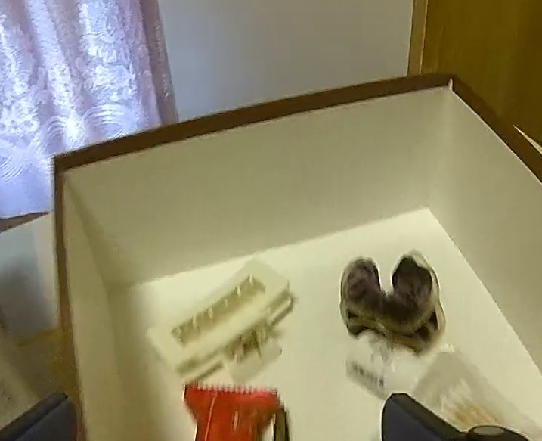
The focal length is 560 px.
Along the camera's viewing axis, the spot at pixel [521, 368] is 0.313 metres out.
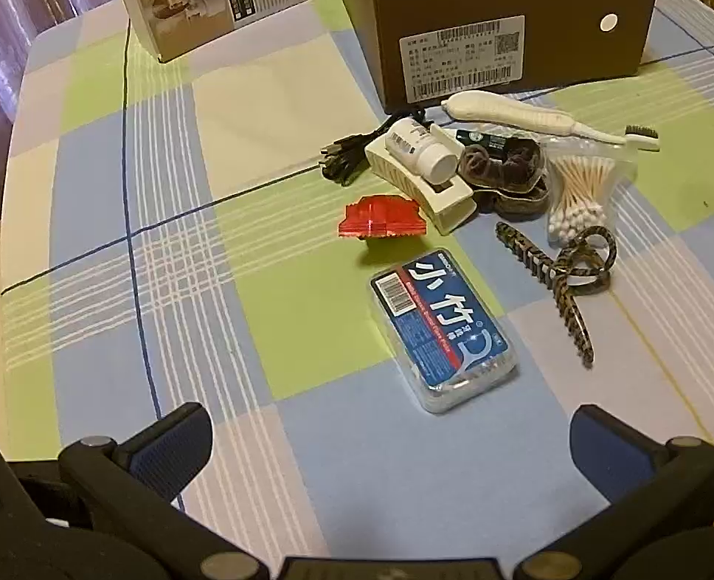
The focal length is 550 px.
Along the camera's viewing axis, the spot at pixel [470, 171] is 0.348 metres out.
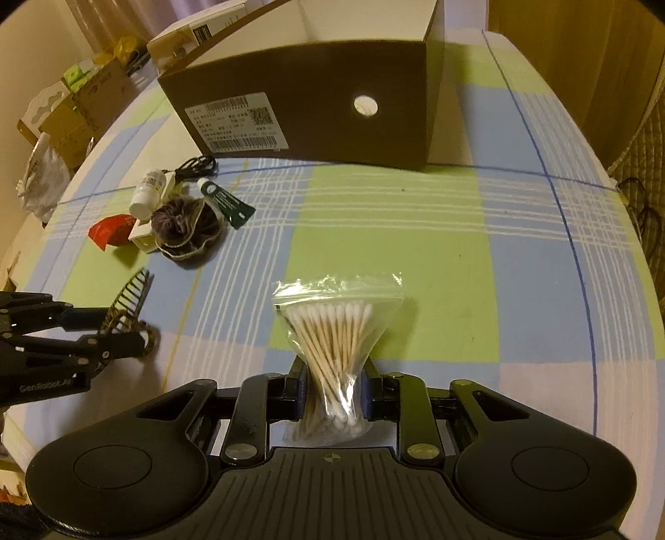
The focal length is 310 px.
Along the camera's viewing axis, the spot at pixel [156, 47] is 0.332 metres out.
